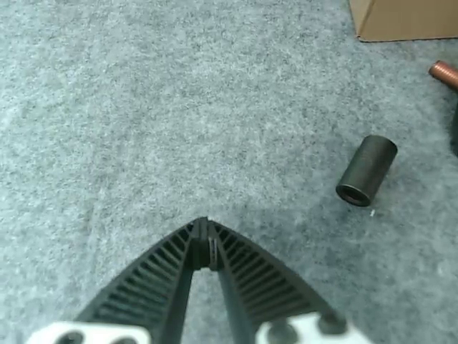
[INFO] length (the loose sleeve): 3.7 centimeters
